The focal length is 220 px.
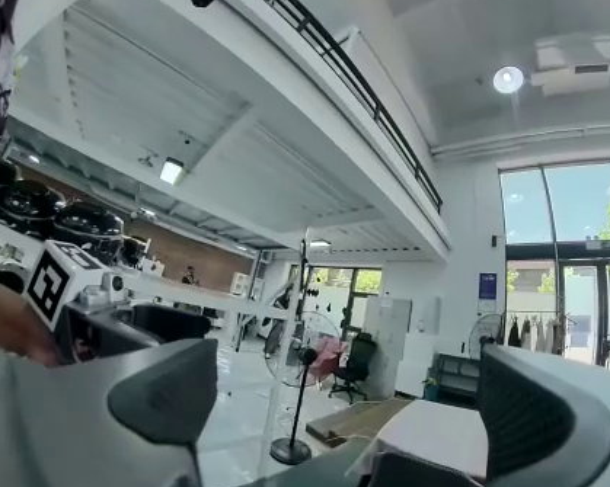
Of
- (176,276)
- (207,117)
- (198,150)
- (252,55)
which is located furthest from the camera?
(176,276)

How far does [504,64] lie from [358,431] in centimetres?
604.5

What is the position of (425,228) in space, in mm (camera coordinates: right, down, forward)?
(1692, -210, 2775)

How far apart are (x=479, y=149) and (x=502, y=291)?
2.882 meters

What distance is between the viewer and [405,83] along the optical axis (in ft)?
10.289

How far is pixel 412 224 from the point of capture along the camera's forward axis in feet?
8.169

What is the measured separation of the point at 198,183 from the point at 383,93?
3225 mm

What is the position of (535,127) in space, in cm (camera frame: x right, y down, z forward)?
(427.5, -230.8, 248.2)

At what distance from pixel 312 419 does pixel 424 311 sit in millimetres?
2580

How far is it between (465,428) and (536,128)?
506.9cm

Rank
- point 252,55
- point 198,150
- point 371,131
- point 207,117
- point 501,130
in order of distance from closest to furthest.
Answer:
point 252,55 < point 371,131 < point 207,117 < point 198,150 < point 501,130

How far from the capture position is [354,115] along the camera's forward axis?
5.031ft

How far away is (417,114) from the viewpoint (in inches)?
141.57

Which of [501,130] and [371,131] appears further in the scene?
[501,130]

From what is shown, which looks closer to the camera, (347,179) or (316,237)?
(347,179)

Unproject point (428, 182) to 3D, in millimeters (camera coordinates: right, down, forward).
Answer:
(2200, -1126, 3461)

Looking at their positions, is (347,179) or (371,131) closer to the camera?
(371,131)

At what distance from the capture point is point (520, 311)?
237.4 centimetres

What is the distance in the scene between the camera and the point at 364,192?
6.932ft

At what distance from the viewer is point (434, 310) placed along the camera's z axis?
3354 millimetres

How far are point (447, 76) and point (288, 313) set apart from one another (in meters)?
4.787

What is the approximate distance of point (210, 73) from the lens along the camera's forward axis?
1194 mm

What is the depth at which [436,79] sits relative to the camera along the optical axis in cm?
310.6
